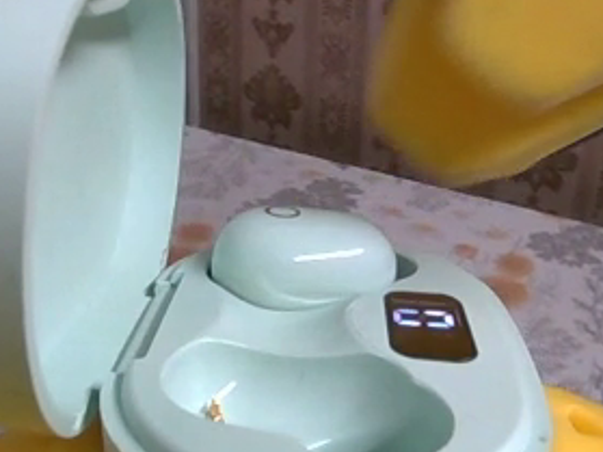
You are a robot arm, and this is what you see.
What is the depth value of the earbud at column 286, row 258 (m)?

0.090 metres

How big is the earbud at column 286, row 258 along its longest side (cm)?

2.0 centimetres

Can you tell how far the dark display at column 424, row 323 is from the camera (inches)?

3.3 inches

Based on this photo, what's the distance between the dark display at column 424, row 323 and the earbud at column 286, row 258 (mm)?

16 millimetres

